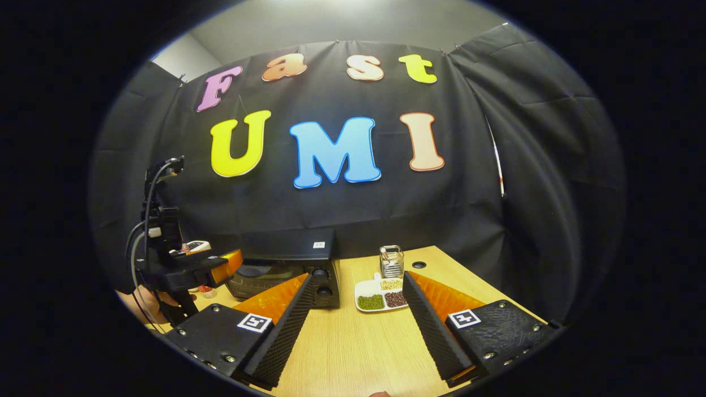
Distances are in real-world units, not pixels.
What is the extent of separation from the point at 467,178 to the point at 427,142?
0.859 feet

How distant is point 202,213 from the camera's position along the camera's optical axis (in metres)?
0.630

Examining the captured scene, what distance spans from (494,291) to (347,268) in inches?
19.99

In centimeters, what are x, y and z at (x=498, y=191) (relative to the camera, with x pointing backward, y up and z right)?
(-70.7, 4.2, 74.0)

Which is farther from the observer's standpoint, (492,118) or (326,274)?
(492,118)

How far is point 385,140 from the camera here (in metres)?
0.676

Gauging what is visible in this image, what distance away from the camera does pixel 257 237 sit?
20.63 inches

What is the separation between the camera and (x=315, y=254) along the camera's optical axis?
1.289 feet

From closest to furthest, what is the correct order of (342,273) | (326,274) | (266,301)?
(266,301) → (326,274) → (342,273)

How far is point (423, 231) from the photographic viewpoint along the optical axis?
0.705 m

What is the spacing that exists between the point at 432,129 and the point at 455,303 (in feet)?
2.617

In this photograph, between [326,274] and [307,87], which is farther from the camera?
[307,87]

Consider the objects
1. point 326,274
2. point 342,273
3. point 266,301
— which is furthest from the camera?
point 342,273

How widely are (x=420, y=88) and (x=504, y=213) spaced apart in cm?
82.6

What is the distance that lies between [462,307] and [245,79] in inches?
45.18

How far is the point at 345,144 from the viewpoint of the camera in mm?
659

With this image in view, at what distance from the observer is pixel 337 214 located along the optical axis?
67.0 cm

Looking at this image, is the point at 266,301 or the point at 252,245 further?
the point at 252,245

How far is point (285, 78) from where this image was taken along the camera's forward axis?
63.7 cm

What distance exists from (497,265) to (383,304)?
794 millimetres

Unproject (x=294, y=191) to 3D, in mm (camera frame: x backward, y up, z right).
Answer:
(-655, 31, -218)

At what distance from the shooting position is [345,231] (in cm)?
67.5

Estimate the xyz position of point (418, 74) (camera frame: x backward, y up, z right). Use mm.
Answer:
(-692, 738, 336)
